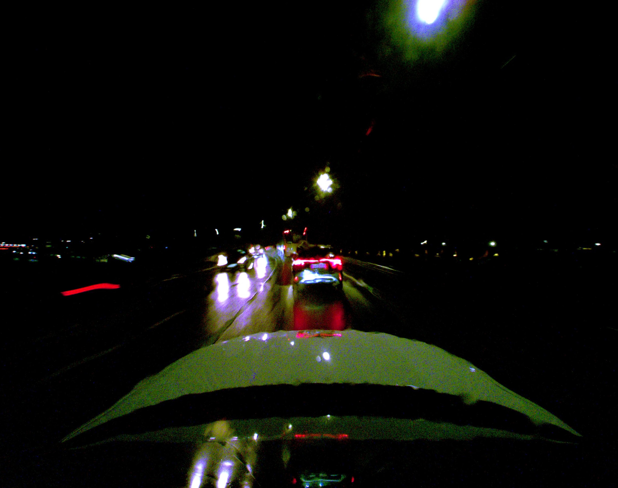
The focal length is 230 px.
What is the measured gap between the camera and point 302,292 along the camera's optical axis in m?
6.67

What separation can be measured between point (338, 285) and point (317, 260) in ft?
3.19

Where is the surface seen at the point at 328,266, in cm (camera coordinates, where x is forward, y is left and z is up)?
(697, -46, -70)

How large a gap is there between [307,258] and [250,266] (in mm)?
10057

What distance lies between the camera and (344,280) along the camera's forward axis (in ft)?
22.9

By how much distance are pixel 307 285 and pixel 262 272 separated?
6.89 meters

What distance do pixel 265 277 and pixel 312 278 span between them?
488cm

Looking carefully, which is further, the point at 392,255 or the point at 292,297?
the point at 392,255

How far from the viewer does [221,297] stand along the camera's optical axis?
22.3 feet

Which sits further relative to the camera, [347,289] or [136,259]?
[136,259]

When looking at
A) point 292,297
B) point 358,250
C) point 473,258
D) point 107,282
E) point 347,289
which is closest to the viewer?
point 107,282

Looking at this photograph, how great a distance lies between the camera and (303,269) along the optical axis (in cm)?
695

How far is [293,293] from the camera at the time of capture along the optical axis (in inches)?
267

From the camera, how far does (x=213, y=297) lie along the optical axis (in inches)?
263

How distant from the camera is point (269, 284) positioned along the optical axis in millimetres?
9004

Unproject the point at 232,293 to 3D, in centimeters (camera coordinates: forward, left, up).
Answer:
(749, 261, -163)

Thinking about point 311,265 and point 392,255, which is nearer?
point 311,265

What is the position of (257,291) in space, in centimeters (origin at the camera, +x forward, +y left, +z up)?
(771, 186, -160)

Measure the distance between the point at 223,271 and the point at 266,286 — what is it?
6849 mm

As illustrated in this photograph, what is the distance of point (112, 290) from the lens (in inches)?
182

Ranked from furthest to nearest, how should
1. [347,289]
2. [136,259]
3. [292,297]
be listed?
[136,259] → [347,289] → [292,297]

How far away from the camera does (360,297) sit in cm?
664

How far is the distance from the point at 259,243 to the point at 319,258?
27306 millimetres
